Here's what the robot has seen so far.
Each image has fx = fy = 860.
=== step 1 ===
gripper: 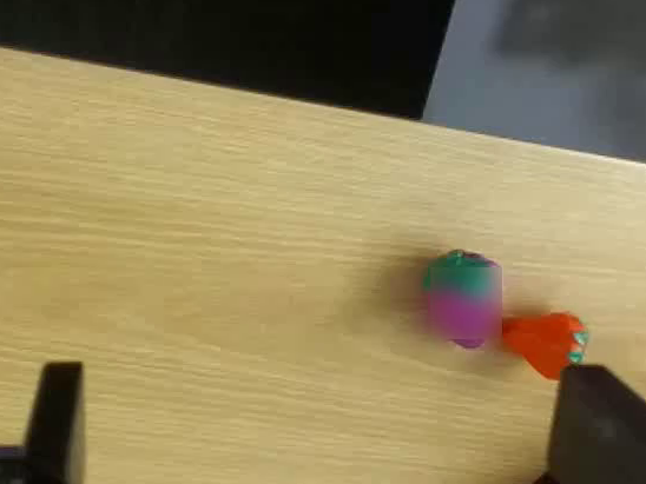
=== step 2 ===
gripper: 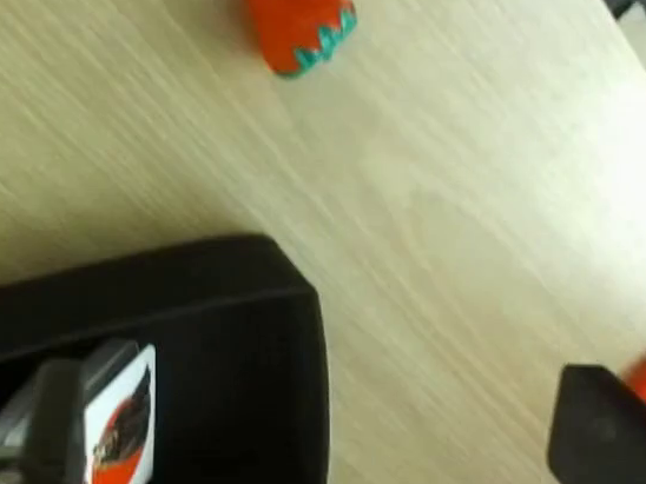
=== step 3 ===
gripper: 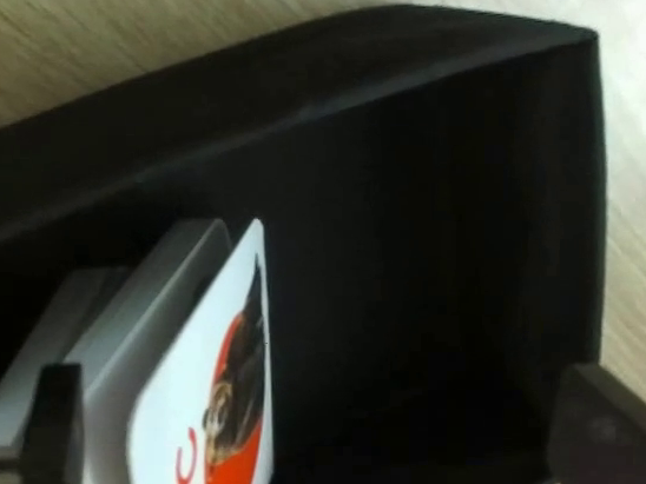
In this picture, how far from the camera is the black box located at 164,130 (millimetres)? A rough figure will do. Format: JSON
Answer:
{"result_mm": 187}
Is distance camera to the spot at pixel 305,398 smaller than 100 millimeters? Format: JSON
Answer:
{"result": false}
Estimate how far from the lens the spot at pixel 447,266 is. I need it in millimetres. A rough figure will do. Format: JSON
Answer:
{"result_mm": 303}
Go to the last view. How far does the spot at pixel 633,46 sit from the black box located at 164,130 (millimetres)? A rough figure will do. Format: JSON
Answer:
{"result_mm": 197}
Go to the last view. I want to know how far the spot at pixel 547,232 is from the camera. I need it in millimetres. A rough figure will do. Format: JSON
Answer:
{"result_mm": 252}
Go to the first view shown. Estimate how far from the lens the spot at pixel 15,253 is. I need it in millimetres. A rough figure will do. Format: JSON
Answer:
{"result_mm": 502}
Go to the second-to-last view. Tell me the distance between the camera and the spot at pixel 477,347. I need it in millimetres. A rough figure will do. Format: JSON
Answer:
{"result_mm": 553}
